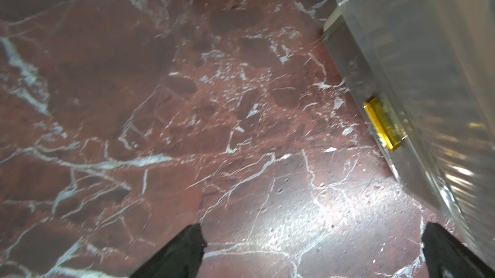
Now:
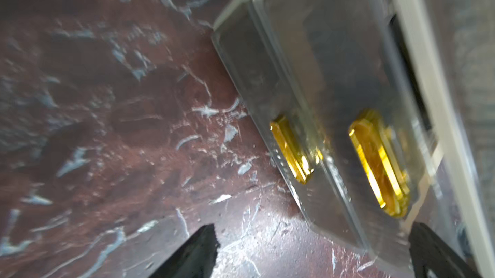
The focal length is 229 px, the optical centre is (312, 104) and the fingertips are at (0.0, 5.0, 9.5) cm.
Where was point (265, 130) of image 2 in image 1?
[361, 106]
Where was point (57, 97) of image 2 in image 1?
[246, 74]
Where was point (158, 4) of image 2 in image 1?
[295, 10]
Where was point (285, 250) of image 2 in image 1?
[376, 201]
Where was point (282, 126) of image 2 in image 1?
[373, 105]
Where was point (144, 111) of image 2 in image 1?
[285, 84]
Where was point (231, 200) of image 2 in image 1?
[336, 152]
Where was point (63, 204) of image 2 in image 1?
[249, 133]
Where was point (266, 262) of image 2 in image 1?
[359, 204]
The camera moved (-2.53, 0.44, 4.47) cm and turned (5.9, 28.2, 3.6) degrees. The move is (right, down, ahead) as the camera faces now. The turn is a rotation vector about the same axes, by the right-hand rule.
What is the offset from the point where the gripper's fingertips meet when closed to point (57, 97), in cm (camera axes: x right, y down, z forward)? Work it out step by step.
Match in image 1: (246, 74)
Lens distortion: small
Corrected for the turn = (246, 74) rotated by (-5.9, -28.2, -3.6) degrees = (88, 102)
Parallax in x = 88 - 57 = 31 px
Pixels from centre = 88 - 312 = -224 px
Depth = (focal length * move right - pixels from centre * move ahead) / parallax = (229 * (-2.53) - (-224) * 4.47) / 31 = (-579.37 - (-1001.28)) / 31 = 421.91 / 31 = 13.6 cm
Right of the camera = (x - centre x) * depth / focal length = (57 - 312) * 13.6 / 229 = -15.1 cm
Down from the camera = (y - centre y) * depth / focal length = (97 - 104) * 13.6 / 229 = -0.4 cm
From the fingertips = (right, down, depth) - fingertips = (-15.1, -0.4, 13.6) - (0.0, 5.0, 9.5) = (-15.1, -5.4, 4.1) cm
Between the fingers? no
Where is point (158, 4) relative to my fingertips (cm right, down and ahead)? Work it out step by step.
Match in image 1: (295, 10)
Lens distortion: small, but non-square pixels can throw off triangulation
Estimated depth ≈ 17.0 cm
Right of the camera ≈ -11.4 cm
Down from the camera ≈ -6.9 cm
From the fingertips = (right, down, depth) - fingertips = (-11.4, -6.9, 17.0) - (0.0, 5.0, 9.5) = (-11.4, -11.9, 7.5) cm
Between the fingers? no
